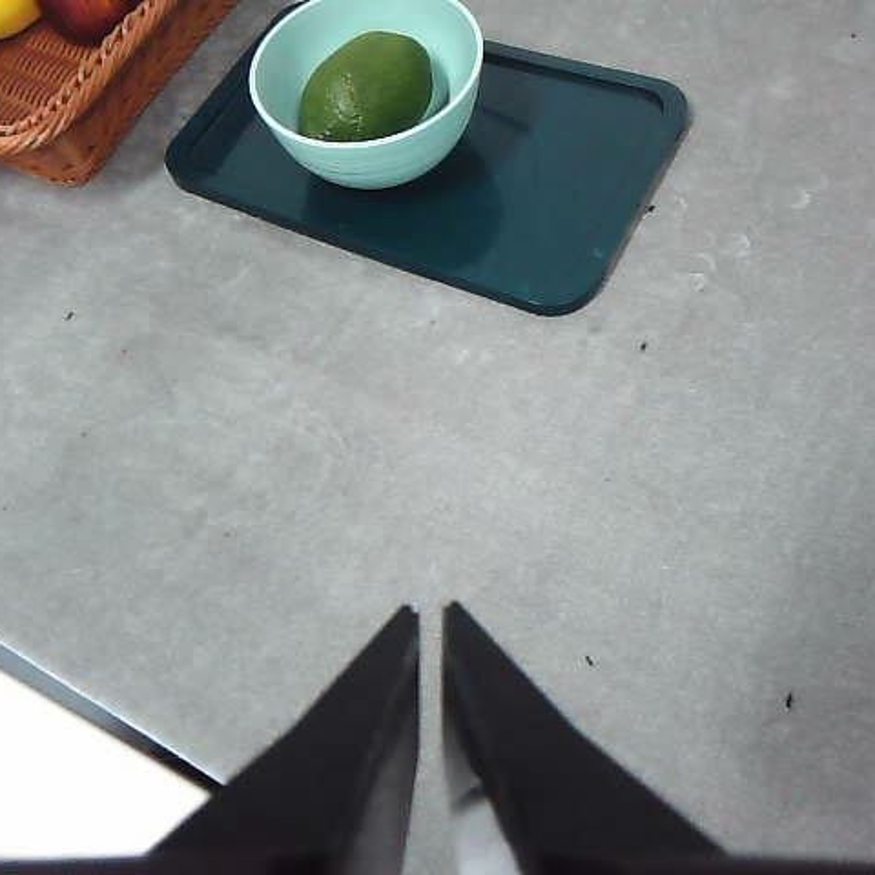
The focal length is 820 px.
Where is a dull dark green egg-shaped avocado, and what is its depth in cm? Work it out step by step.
Location: (369, 88)
Opposite edges: (305, 86), (431, 86)
Span in pixels = 431 - 305 = 126 px
True span ≈ 6.5 cm
Depth = focal length × true span / span in pixels = 820 × 6.5 / 126 = 42.3 cm
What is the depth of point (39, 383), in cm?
42.3
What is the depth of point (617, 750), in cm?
31.0
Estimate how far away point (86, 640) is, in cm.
35.6
